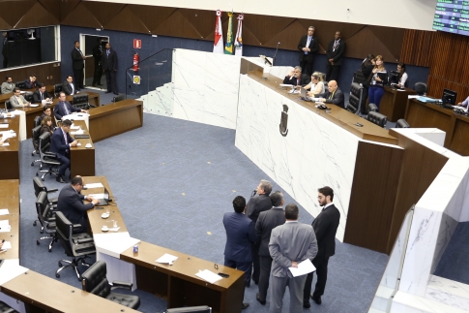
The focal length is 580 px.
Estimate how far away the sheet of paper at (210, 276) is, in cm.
712.1
